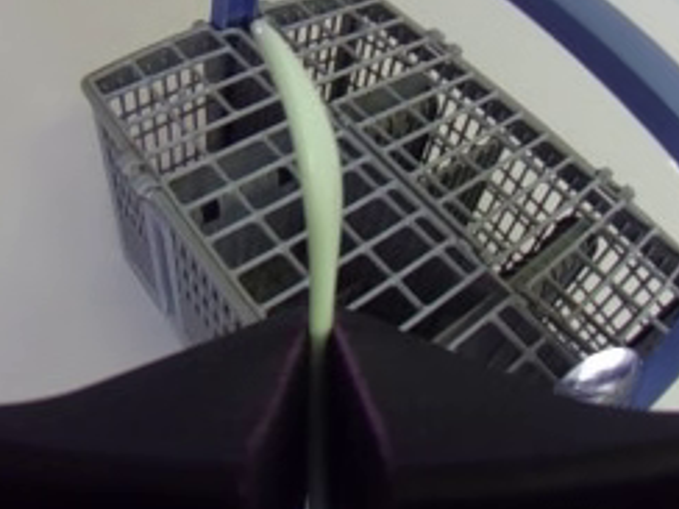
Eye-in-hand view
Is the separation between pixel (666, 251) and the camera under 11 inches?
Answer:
Yes
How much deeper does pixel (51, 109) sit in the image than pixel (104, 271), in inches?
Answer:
2.2 inches
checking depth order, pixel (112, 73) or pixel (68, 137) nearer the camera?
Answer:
Pixel (112, 73)
